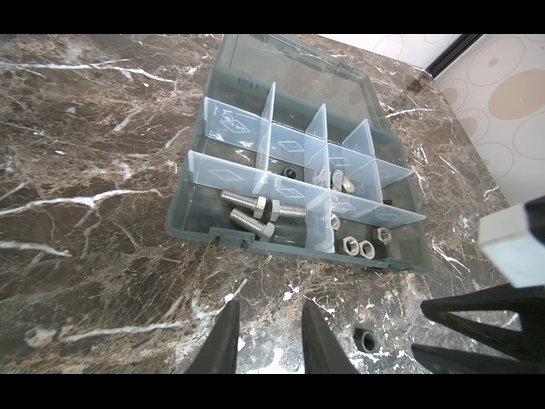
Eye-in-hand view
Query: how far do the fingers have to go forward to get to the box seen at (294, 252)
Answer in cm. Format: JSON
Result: {"answer_cm": 8.1}
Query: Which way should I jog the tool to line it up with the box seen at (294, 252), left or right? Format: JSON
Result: {"answer": "right"}
